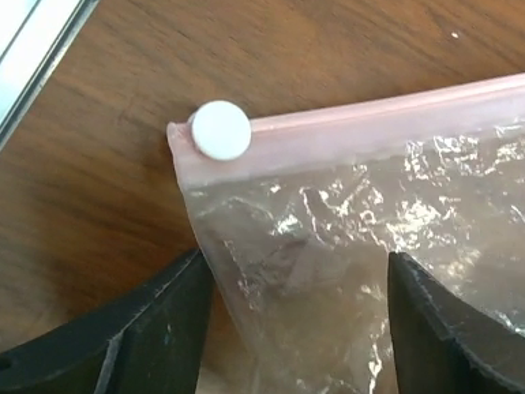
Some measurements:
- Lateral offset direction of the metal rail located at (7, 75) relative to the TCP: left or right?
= left
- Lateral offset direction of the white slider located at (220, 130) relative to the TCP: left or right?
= left
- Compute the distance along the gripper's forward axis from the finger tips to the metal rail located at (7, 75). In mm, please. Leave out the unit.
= 30
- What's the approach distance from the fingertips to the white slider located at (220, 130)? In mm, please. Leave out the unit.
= 19
